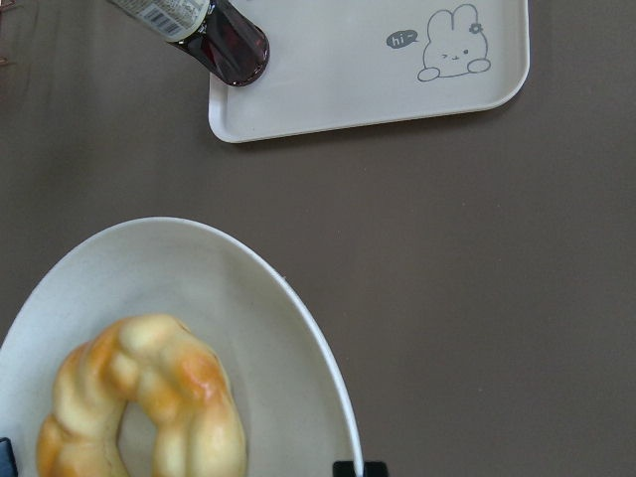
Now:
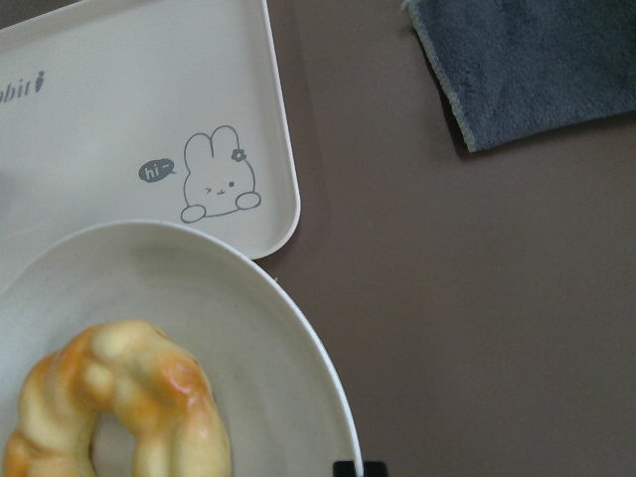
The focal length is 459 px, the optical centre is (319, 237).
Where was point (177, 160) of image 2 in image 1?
[420, 31]
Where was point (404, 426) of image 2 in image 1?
[589, 258]
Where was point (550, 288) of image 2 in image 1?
out of view
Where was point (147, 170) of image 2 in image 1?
[394, 38]
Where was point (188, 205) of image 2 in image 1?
[425, 67]
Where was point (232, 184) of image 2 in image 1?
[466, 51]
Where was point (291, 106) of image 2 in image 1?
out of view
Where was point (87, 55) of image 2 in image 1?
out of view
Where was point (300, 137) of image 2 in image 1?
[534, 15]
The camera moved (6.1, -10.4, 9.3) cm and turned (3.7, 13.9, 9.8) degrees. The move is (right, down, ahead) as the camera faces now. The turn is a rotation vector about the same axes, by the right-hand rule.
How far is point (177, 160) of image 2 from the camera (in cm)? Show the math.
Same point in image 1: (420, 31)
Lens distortion: small
Corrected for the turn = (420, 31) rotated by (-3.7, -13.9, -9.8) degrees = (274, 64)
Disparity in x = 274 - 177 = 97 px
Pixels from centre = 274 - 319 = -45 px
Depth = (focal length · move right - pixels from centre · move ahead) / disparity = (459 · 6.1 - (-45) · 9.3) / 97 = (2799.9 - (-418.5)) / 97 = 3218.4 / 97 = 33.2 cm
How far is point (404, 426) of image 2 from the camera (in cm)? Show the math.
Same point in image 1: (589, 258)
Lens distortion: small
Corrected for the turn = (589, 258) rotated by (-3.7, -13.9, -9.8) degrees = (458, 251)
Disparity in y = 251 - 426 = -175 px
Pixels from centre = 251 - 237 = 14 px
Depth = (focal length · move down - pixels from centre · move ahead) / disparity = (459 · (-10.4) - 14 · 9.3) / (-175) = (-4773.6 - 130.2) / (-175) = -4903.8 / (-175) = 28.0 cm
